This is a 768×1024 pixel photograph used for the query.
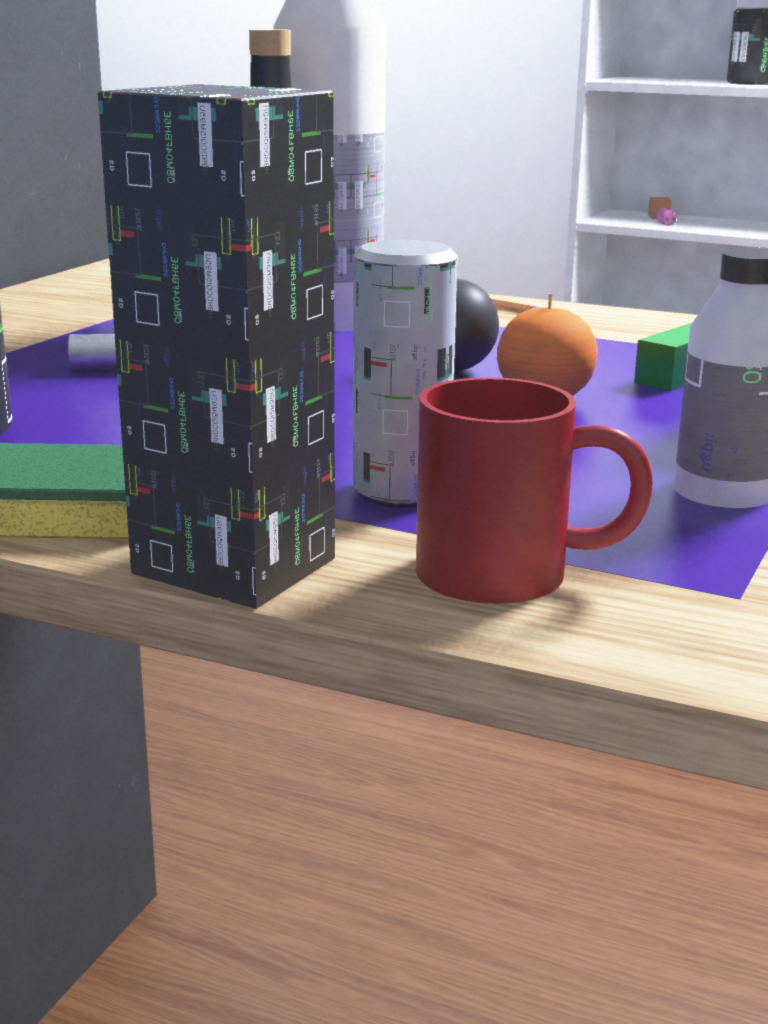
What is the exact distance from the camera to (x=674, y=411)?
84.2 cm

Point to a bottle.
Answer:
(727, 390)

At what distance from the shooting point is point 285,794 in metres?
1.871

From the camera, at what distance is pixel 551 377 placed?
2.713ft

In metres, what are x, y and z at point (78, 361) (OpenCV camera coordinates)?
(-0.217, -0.107, 0.902)

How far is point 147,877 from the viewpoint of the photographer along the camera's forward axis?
64.04 inches

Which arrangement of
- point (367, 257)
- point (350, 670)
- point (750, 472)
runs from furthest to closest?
point (750, 472)
point (367, 257)
point (350, 670)

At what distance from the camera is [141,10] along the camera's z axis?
325.8 centimetres

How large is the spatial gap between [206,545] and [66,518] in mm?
101

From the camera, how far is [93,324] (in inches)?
41.44

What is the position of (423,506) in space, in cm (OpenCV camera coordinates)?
(1.8, -0.2, 57.4)

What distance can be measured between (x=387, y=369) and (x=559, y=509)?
130 mm

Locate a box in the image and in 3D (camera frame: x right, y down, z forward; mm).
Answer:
(224, 331), at (-65, -74, 520)

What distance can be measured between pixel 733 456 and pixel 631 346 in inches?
13.70

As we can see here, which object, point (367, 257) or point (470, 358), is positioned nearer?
point (367, 257)

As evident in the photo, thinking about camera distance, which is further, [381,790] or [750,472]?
[381,790]

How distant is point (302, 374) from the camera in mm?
555

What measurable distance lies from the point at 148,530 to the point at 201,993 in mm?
1077

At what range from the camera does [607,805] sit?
6.082 feet
